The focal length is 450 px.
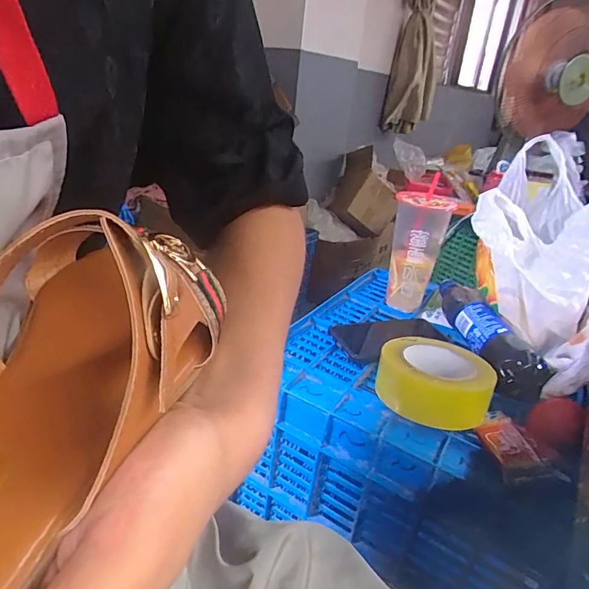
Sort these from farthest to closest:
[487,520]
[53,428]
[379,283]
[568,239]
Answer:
[379,283] > [568,239] > [487,520] > [53,428]

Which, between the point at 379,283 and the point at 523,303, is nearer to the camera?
the point at 523,303

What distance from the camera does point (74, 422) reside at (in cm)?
16.2

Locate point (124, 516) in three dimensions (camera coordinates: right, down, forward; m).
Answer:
(-0.049, 0.063, 0.128)

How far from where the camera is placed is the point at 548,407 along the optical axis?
0.480 meters

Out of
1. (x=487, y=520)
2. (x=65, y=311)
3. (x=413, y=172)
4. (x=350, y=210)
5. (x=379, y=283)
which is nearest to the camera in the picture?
(x=65, y=311)

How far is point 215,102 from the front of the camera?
0.808ft

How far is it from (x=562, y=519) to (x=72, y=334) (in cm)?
40.1

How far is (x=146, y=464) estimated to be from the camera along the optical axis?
0.142 metres

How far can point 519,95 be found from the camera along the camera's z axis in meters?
1.444

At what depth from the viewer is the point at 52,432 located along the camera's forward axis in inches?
6.21

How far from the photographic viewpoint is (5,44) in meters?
0.114

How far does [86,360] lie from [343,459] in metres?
0.365

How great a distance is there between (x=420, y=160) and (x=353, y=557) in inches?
56.41

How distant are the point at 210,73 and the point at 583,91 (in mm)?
1490

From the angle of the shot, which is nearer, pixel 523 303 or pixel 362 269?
pixel 523 303

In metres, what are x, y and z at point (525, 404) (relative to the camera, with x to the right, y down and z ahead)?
(0.265, 0.125, 0.514)

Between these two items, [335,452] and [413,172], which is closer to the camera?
[335,452]

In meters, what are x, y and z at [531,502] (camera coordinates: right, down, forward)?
(0.205, 0.180, 0.389)

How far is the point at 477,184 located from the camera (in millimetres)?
1486

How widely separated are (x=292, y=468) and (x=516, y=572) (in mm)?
245

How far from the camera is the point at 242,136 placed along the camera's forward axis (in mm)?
270

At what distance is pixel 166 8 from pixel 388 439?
1.341ft
